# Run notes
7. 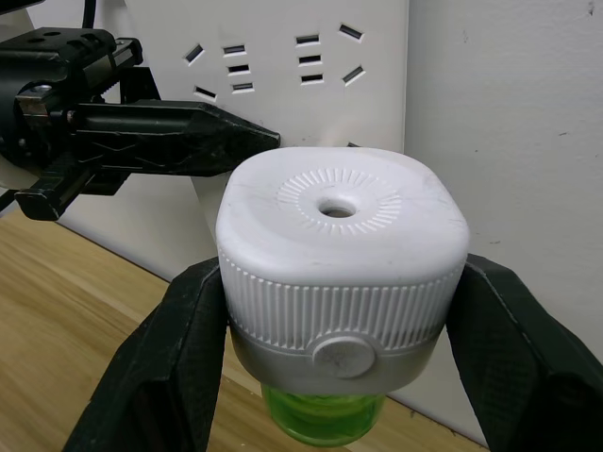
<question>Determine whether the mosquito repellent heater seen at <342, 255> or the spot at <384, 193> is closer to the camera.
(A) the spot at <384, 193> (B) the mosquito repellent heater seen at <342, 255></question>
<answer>(B)</answer>
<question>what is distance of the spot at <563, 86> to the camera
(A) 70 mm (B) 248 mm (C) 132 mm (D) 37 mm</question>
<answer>(C)</answer>
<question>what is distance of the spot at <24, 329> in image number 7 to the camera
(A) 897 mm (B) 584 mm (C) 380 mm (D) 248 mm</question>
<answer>(C)</answer>
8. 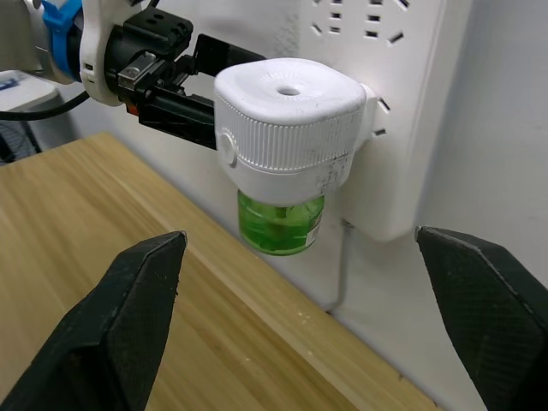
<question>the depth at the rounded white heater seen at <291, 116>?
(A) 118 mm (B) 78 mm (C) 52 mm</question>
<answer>(A)</answer>
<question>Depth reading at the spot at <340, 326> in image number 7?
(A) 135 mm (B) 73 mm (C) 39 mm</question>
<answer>(B)</answer>
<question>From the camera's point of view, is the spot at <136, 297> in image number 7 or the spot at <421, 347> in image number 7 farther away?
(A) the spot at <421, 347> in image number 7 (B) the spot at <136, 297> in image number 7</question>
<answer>(B)</answer>
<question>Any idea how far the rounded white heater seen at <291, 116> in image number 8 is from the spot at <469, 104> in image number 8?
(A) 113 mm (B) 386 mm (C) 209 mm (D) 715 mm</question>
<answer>(A)</answer>
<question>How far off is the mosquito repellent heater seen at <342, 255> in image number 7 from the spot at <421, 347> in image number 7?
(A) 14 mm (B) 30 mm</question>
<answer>(B)</answer>
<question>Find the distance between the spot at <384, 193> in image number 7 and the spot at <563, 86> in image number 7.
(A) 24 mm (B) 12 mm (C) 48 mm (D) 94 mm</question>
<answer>(D)</answer>
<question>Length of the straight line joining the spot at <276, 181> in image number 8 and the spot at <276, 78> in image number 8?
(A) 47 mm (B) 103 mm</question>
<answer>(A)</answer>
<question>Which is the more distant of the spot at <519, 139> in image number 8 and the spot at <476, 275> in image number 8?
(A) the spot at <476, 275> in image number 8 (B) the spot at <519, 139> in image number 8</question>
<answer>(B)</answer>
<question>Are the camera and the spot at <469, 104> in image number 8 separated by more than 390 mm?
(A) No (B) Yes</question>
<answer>(A)</answer>
